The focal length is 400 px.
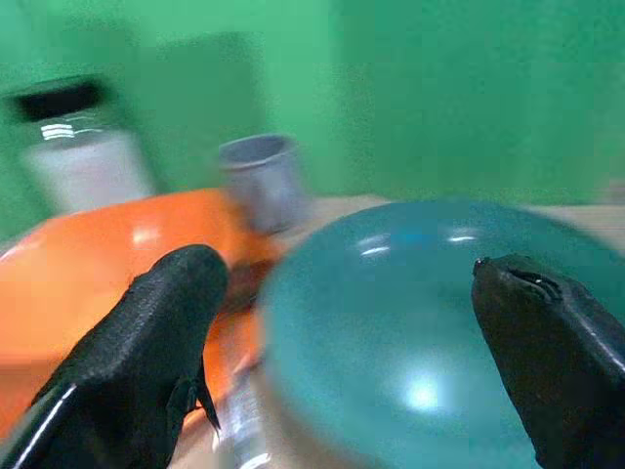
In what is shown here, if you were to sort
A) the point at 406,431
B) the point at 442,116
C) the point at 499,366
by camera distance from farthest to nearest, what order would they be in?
1. the point at 442,116
2. the point at 406,431
3. the point at 499,366

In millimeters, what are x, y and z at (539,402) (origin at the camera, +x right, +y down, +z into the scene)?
(41, 31, 73)

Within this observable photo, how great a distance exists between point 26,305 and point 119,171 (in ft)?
0.66

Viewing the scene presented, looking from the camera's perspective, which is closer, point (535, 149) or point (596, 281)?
point (596, 281)

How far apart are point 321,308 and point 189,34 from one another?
1.004ft

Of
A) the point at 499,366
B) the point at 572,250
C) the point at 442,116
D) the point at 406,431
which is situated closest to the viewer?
the point at 499,366

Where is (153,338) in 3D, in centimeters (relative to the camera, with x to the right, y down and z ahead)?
(-2.7, 1.7, 6.5)

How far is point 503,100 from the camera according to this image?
337 millimetres

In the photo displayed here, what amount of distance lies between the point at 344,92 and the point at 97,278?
272 millimetres

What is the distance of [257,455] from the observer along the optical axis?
0.20 m

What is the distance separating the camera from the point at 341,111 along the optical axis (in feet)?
1.26

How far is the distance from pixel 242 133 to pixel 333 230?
180 millimetres

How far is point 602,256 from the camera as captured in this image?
0.829 ft

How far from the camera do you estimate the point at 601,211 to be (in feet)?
1.13

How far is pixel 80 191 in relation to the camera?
0.43 m

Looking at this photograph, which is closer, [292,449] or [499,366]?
[499,366]

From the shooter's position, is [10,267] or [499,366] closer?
[499,366]

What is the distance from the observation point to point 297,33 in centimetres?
36.1

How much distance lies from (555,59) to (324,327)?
0.898 ft

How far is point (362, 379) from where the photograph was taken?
0.22 metres

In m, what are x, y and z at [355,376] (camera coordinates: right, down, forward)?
(0.023, 0.080, 0.225)

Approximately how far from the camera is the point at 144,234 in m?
0.35
